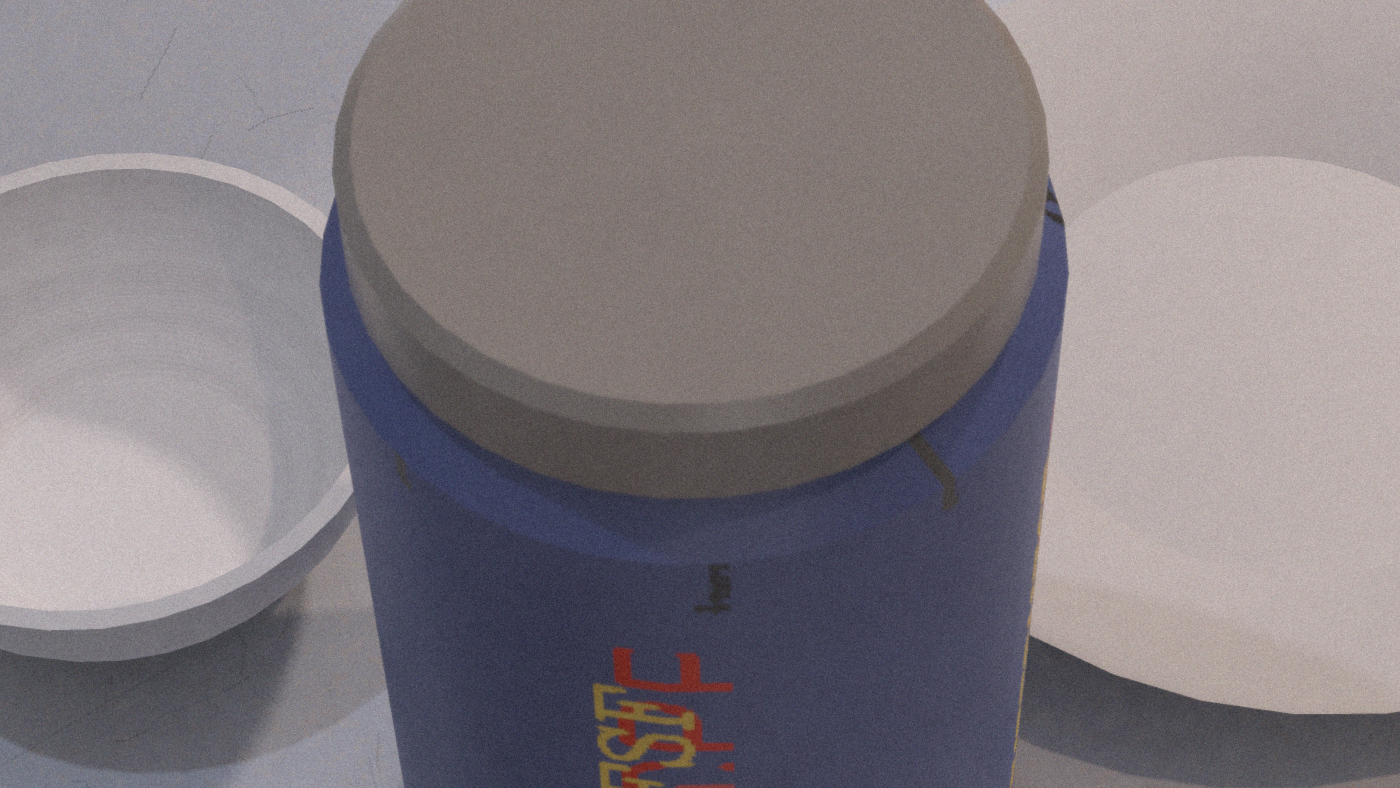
Tell me the distance from the viewpoint to the bowl at pixel (x=159, y=404). Tell me briefly. About 20.1 inches.
Any idea how far the bowl at pixel (x=159, y=404) is from the jar at pixel (x=697, y=387)? Tell me briefly. Roughly 7.6 inches in a straight line.
Range to the spot at (x=384, y=0)? Tell me briefly. About 22.2 inches.
how far between the spot at (x=1334, y=455) and the spot at (x=1101, y=100)
Tell me briefly. approx 2.8 inches
The spot at (x=1334, y=455) — depth? Tell me briefly. Estimated at 19.7 inches.
